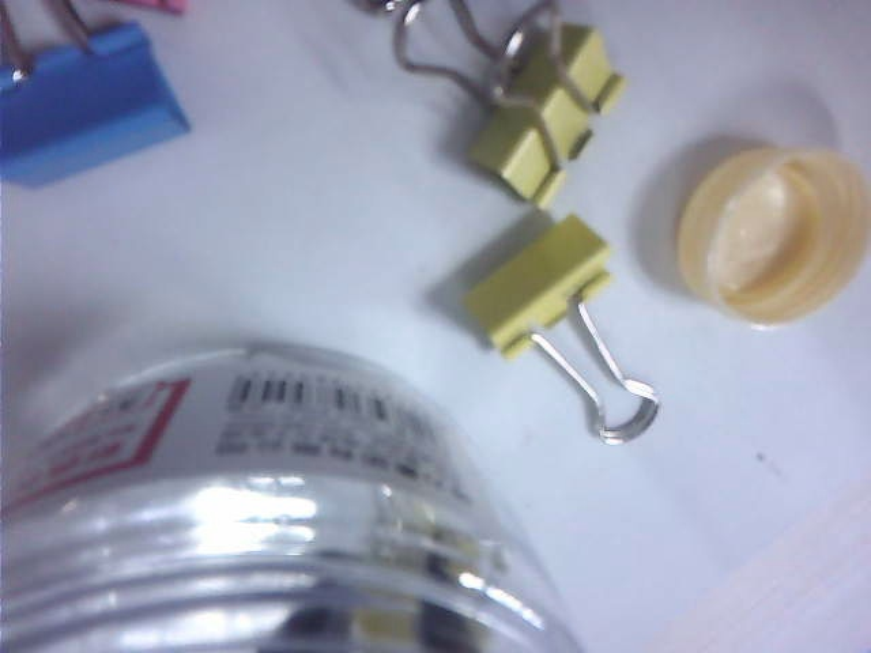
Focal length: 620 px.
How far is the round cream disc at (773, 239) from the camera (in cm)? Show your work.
True span: about 3.3 cm
Opposite edges: (773, 146), (773, 324)
Span in the image = 324 - 146 = 178 px
Depth = focal length * true span / span in the image = 620 * 3.3 / 178 = 11.5 cm
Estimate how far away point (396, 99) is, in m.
0.102
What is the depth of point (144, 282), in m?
0.103
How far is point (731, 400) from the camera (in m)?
0.134
